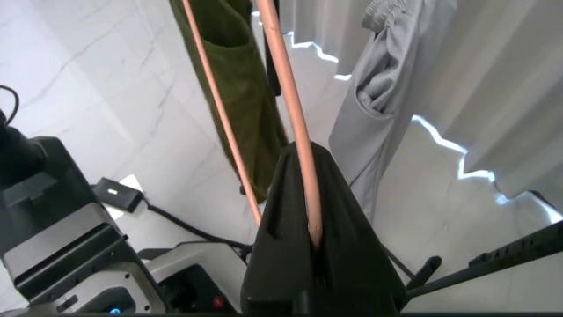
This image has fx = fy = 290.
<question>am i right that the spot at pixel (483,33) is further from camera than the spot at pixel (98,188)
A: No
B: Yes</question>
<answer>A</answer>
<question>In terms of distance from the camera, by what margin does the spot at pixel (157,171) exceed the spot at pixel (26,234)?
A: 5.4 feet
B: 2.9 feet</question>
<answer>B</answer>
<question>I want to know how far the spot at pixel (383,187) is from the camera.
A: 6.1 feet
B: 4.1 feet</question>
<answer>B</answer>
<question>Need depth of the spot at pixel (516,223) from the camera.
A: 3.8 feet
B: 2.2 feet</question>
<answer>A</answer>
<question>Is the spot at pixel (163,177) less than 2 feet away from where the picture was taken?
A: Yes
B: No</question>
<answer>B</answer>
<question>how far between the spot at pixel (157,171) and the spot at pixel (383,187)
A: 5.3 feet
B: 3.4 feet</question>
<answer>B</answer>
